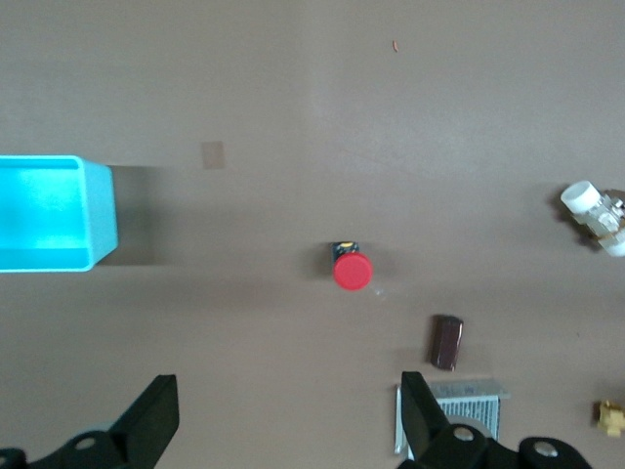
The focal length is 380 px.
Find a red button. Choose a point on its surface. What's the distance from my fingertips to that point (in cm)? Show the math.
Where the fingertips would meet: pixel (291, 381), depth: about 16.4 cm
Red button: pixel (353, 268), depth: about 37.0 cm
Forward = object depth - fingertip depth = 37.0 - 16.4 = 20.6 cm
Right of the fingertips: about 4.7 cm
Down from the fingertips: about -3.4 cm
Distance = sqrt(forward^2 + right^2 + down^2) = sqrt(20.6^2 + 4.7^2 + (-3.4)^2) = 21.4 cm
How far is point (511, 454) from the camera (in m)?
0.102
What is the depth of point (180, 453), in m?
0.474
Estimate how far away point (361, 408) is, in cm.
47.8
